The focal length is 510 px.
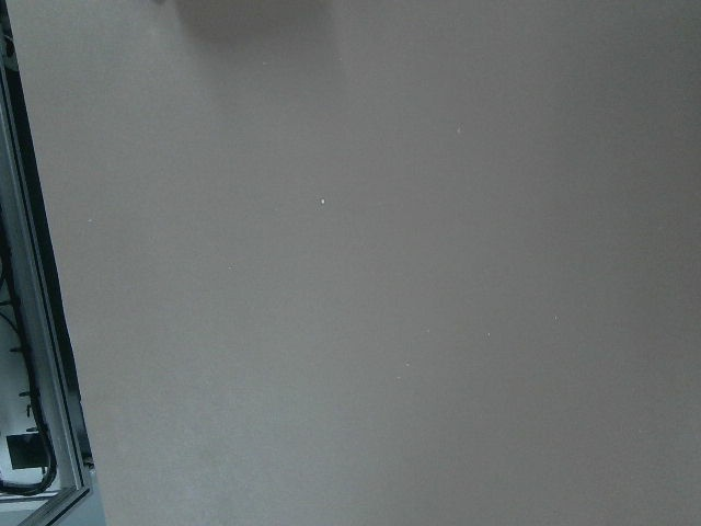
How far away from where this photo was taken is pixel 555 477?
0.407 metres

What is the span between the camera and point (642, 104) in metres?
0.371

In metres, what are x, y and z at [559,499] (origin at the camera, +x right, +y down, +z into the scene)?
(0.167, 0.187, 0.408)

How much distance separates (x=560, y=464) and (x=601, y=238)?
0.181 m

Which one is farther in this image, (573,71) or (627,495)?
(627,495)

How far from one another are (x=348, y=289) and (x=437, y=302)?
0.071 meters

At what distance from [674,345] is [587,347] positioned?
64mm

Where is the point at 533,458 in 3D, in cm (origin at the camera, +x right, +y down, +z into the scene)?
(14.6, 15.4, 40.7)

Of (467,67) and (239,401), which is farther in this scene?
(239,401)

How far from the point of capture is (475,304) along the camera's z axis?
399 millimetres

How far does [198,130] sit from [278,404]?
232 millimetres

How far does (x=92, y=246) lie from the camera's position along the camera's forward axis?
0.425 metres

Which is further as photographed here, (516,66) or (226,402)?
(226,402)

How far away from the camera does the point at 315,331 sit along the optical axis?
0.414m

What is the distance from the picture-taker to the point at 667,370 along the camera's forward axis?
15.34 inches

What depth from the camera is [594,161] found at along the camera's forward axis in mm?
379

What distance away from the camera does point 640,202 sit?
14.90 inches

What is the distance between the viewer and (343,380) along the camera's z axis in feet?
1.365

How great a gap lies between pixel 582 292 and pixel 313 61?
270mm

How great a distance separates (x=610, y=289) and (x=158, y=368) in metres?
0.369

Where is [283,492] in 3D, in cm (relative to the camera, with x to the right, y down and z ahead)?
(-5.7, 19.2, 43.1)
